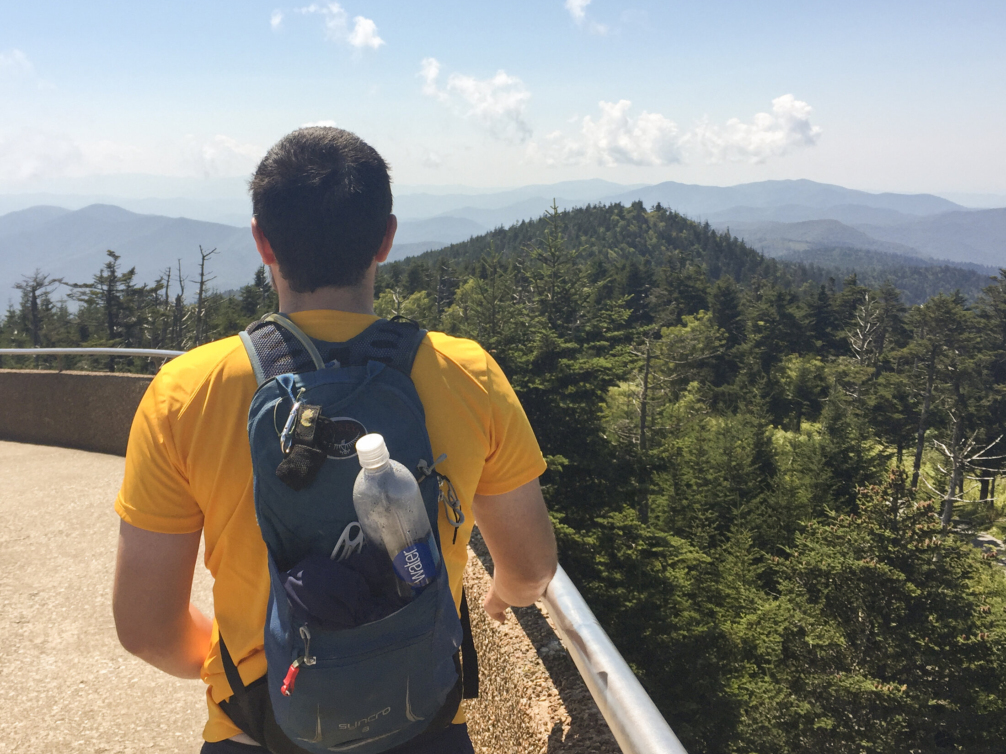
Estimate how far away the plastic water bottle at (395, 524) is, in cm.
124.0
